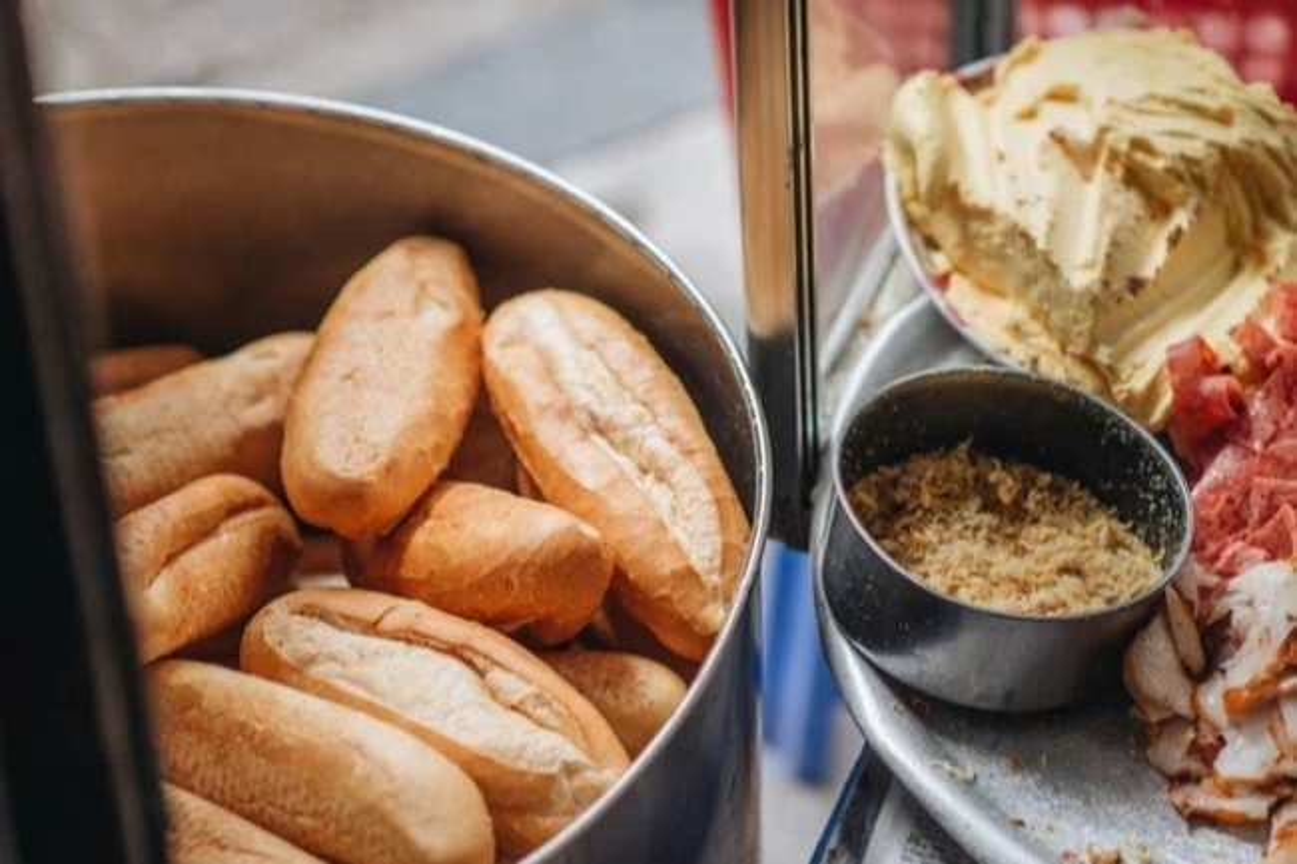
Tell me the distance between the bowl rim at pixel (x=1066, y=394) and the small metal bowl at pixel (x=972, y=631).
That's roughly 13.7 cm.
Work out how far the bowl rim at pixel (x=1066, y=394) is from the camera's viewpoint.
Estimated at 101.4 cm.
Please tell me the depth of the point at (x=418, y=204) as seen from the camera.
Its depth is about 110.0 cm.
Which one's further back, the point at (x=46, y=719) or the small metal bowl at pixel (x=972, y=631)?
The small metal bowl at pixel (x=972, y=631), by depth.
